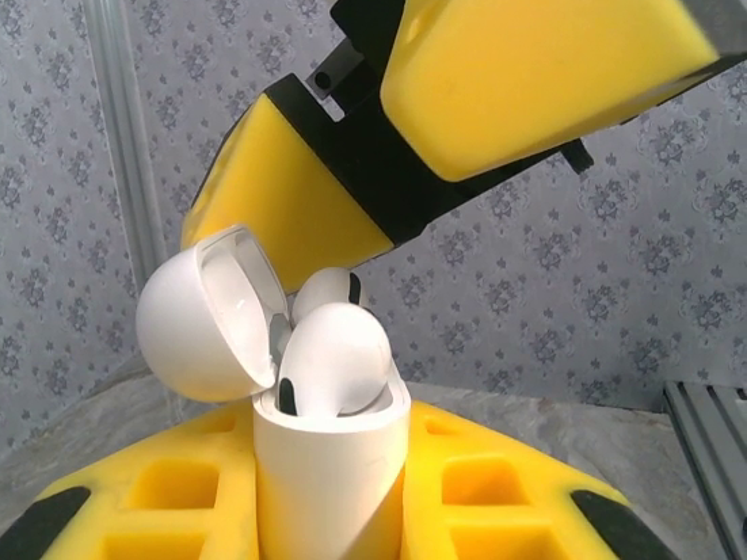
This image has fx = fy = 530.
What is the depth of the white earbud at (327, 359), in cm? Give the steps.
True size ≈ 1.4 cm
Edges: (283, 357), (390, 363)
Apparent size = sqrt((390 - 283)^2 + (363 - 357)^2) = 107 px
Depth = focal length * true size / apparent size = 530 * 1.4 / 107 = 6.9 cm
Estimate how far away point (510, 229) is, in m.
0.66
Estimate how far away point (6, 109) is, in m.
0.63
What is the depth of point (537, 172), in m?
0.63
